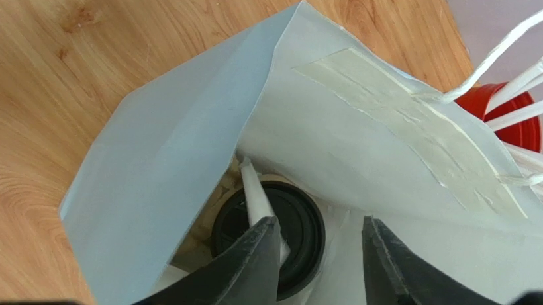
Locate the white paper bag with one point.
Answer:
[150,167]

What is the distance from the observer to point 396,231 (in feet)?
1.063

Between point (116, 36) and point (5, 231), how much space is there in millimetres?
171

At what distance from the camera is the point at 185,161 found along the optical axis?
0.147m

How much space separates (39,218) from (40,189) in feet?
0.072

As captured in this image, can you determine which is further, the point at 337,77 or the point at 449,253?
the point at 449,253

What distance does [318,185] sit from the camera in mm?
362

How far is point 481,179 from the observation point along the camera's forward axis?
0.213 m

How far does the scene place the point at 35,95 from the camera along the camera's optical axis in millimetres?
341

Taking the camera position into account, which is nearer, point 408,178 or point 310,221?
point 408,178

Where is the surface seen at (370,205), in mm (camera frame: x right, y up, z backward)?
(83, -44, -347)

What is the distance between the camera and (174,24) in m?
0.392

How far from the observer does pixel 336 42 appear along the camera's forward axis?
6.05 inches

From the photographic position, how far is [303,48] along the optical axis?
16.4 cm

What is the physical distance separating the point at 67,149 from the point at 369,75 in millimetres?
269

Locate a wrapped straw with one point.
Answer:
(252,186)

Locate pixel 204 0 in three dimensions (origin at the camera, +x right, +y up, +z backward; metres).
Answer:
(-0.059, 0.138, -0.405)

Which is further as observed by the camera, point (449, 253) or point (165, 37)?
point (165, 37)

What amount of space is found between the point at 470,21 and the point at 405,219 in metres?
0.369
